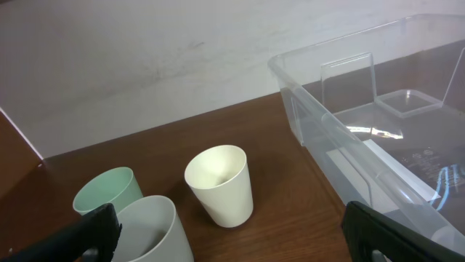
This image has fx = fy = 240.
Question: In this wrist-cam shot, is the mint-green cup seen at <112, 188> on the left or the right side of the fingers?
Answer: left

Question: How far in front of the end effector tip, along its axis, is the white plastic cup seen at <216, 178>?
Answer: 7.7 inches

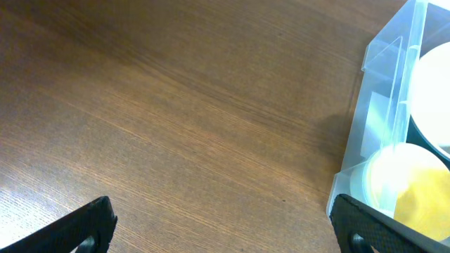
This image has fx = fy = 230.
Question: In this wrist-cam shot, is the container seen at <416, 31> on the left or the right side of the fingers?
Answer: right

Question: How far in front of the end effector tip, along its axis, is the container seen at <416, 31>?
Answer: 9.3 inches

